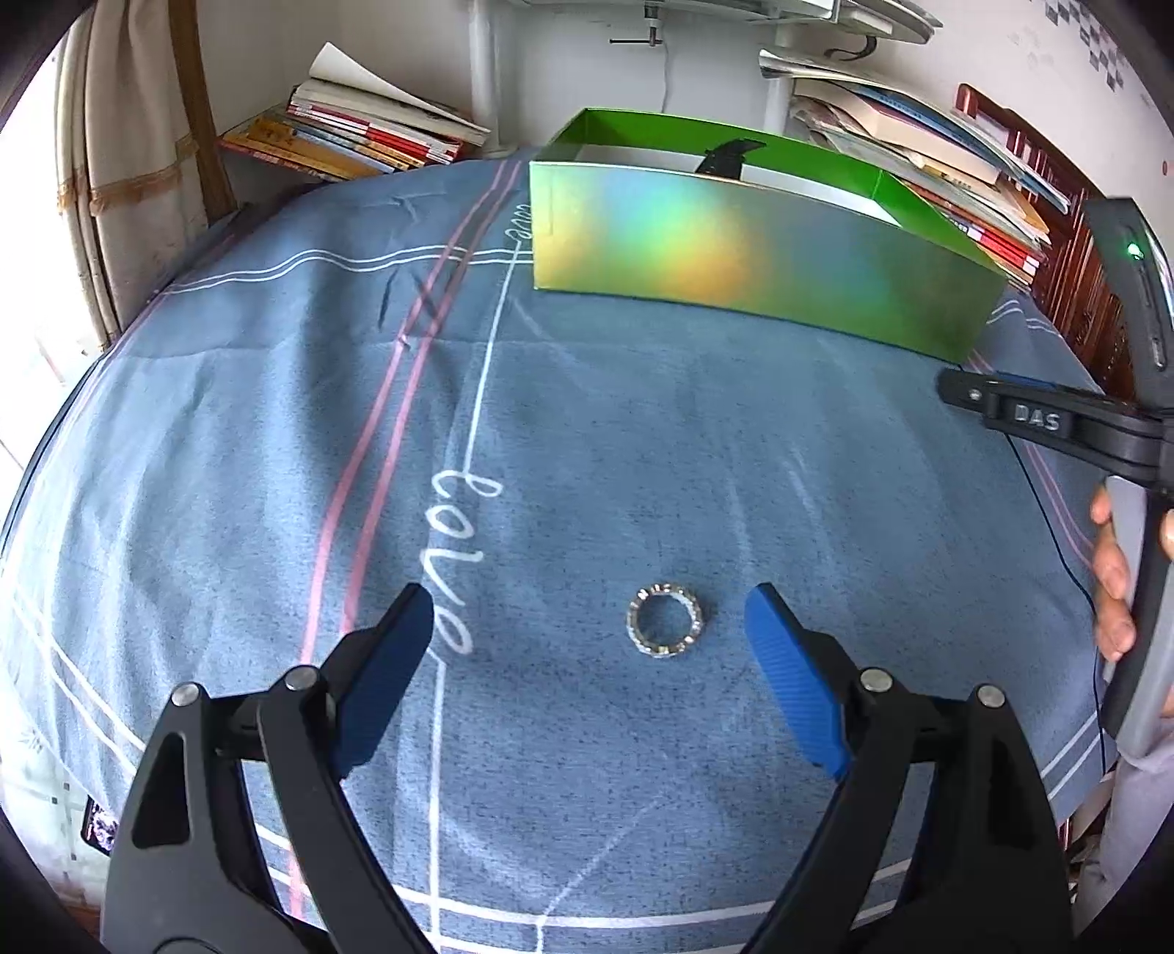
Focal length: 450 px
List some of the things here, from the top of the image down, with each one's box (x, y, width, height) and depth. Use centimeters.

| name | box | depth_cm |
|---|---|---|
| book | [289, 97, 170, 66] | 35.3 |
| green box | [530, 109, 475, 254] | 17.5 |
| black plastic object | [695, 139, 71, 42] | 20.9 |
| silver ring | [626, 583, 78, 75] | 12.5 |

